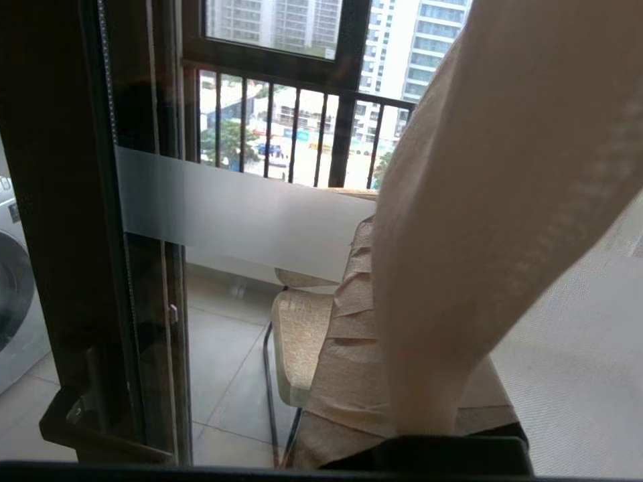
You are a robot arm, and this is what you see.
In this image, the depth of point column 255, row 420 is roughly 1.64 meters.
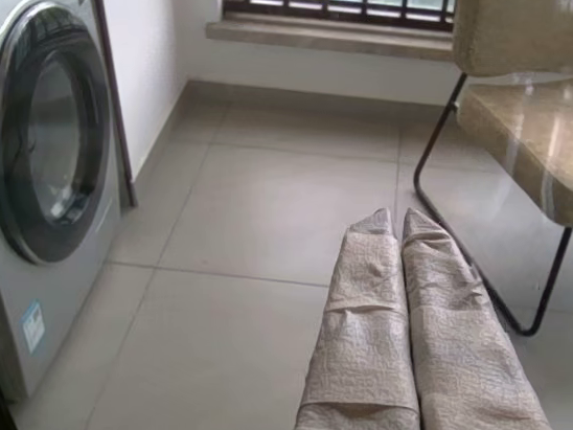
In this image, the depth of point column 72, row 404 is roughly 1.43 meters.
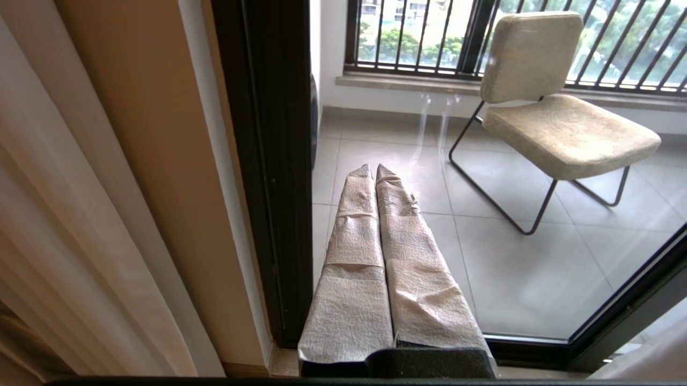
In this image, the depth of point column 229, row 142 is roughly 0.59 meters.
